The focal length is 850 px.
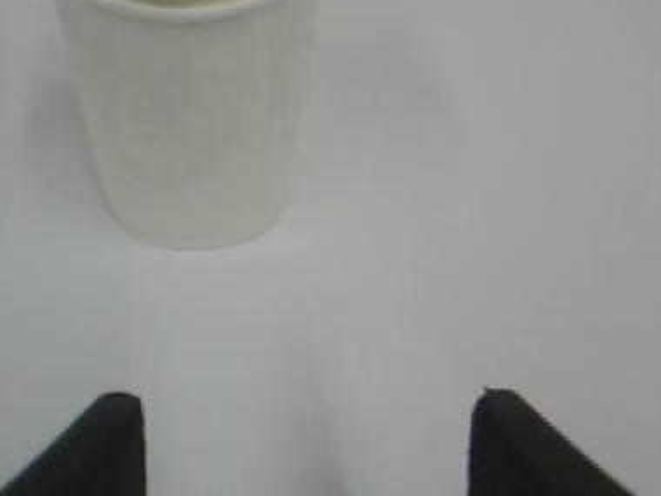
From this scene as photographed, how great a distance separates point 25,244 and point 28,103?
0.199 ft

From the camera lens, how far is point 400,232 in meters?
0.241

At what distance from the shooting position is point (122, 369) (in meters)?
0.202

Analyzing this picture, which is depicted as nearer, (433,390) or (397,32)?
(433,390)

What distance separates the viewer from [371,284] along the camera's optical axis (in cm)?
22.7

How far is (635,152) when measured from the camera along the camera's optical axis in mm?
273

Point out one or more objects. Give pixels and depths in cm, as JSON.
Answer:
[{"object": "paper cup", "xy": [190, 51], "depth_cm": 17.3}]

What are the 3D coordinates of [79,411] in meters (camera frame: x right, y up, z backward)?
(-0.057, -0.037, -0.193)

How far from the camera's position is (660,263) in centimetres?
24.1

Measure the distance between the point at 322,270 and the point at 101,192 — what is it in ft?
0.223

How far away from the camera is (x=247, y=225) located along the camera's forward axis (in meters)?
0.229

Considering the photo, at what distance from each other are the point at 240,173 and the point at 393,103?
0.087 metres

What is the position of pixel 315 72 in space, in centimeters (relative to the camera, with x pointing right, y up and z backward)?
(-0.5, 6.0, -28.9)

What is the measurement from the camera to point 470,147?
26.9cm

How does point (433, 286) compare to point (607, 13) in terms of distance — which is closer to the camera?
point (433, 286)

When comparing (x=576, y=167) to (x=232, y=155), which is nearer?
(x=232, y=155)

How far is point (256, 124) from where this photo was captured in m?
0.199
